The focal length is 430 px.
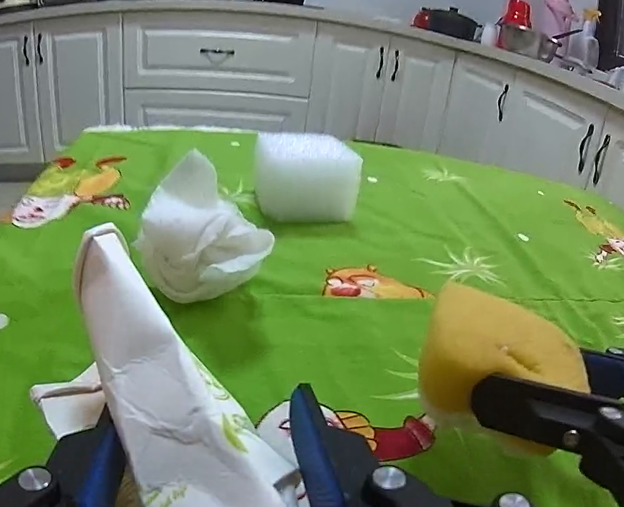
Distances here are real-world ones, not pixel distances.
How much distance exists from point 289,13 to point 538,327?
1601mm

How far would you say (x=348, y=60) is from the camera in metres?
1.592

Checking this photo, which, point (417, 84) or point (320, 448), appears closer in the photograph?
point (320, 448)

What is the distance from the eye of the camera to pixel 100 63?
1.441m

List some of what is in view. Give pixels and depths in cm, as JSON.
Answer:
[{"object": "white foam block", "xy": [306, 175], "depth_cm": 29.9}, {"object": "tabletop", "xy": [532, 263], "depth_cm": 33.5}, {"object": "tissue pack", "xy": [176, 432], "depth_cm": 8.4}, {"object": "crumpled white tissue", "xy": [204, 249], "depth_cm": 19.4}]

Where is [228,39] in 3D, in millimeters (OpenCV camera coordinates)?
(-275, -818, 1488)

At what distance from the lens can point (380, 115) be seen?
5.647ft

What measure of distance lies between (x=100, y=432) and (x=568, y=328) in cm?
29.2

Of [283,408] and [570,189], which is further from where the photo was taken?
[570,189]

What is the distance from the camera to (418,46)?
1.586 m

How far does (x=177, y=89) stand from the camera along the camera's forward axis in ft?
5.104

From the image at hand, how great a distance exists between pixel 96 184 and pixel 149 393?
295mm

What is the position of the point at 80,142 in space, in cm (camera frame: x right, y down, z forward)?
(-24.5, -12.7, 41.5)

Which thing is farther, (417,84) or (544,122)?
(417,84)

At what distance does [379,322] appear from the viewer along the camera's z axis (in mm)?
235

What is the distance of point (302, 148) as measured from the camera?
12.15 inches

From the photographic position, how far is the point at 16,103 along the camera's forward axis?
144.0 centimetres

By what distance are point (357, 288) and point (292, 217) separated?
0.083 metres
